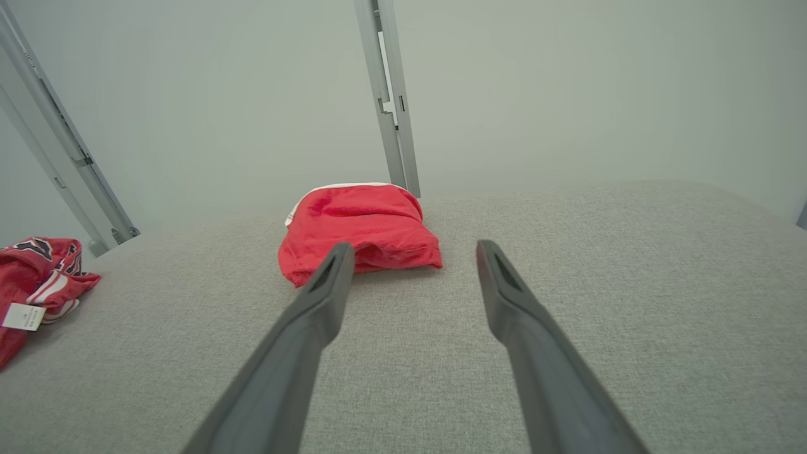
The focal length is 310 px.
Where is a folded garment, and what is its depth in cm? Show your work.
Location: (359, 229)
Opposite edges: (283, 240), (422, 221)
Size in the image = √((422 − 283)² + (240 − 221)²) = 140 px
True size ≈ 15.3 cm
Distance from the camera = focal length × true size ÷ size in the image = 310 × 15.3 ÷ 140 = 33.9 cm
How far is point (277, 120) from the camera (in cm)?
80.8
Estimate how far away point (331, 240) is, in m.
0.313
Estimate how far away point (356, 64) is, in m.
0.712
